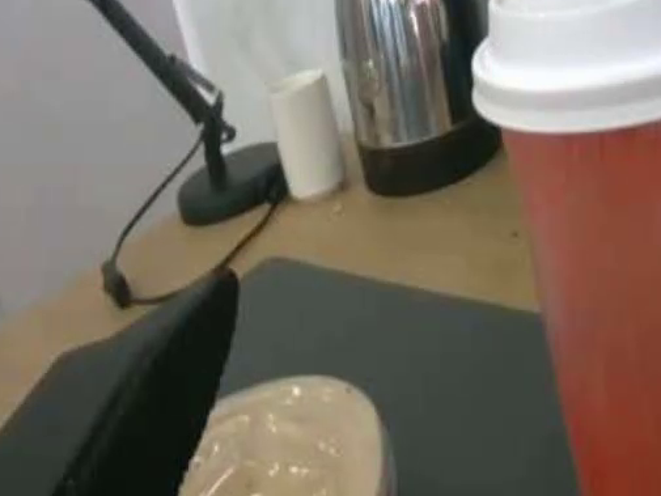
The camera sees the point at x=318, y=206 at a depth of 71.5 cm.
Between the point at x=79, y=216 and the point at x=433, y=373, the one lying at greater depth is the point at x=79, y=216.
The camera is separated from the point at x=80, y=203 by 120.1 cm.
